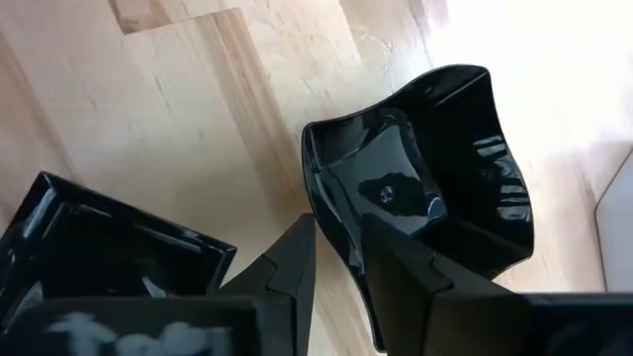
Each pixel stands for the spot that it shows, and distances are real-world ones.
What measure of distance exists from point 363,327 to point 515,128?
5.38 inches

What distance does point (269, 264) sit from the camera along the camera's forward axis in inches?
2.74

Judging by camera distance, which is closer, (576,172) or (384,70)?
(384,70)

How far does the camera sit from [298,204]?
0.137 meters

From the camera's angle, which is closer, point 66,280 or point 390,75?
point 66,280

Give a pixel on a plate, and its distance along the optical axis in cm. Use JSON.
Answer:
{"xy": [425, 178], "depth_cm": 13.8}

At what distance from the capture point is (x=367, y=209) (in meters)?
0.130

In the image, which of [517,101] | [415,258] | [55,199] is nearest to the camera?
[415,258]

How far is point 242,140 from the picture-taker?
128 mm

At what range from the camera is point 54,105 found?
0.349ft

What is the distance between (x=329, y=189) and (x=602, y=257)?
208mm

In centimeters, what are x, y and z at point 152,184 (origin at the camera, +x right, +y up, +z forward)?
(-5.9, -0.3, 11.7)

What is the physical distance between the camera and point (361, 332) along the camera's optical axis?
0.485ft

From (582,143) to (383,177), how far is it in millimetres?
155

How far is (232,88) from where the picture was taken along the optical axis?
0.415ft

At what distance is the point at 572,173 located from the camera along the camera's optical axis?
197mm

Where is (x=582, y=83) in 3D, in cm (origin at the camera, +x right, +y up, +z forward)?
(16.6, 5.7, 19.9)

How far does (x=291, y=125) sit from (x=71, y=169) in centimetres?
8.0
